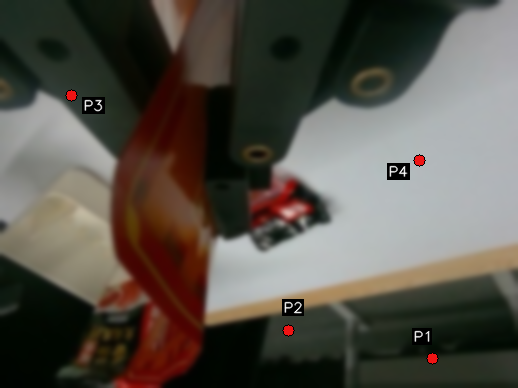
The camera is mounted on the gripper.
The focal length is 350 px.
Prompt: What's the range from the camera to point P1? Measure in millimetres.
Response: 1645 mm from the camera.

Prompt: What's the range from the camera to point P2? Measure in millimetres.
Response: Roughly 2341 mm.

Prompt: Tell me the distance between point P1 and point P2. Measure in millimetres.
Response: ~933 mm

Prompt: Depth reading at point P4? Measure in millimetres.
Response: 328 mm.

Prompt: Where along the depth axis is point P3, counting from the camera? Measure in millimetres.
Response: Maybe 57 mm.

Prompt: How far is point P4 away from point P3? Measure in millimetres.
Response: Somewhere around 325 mm.

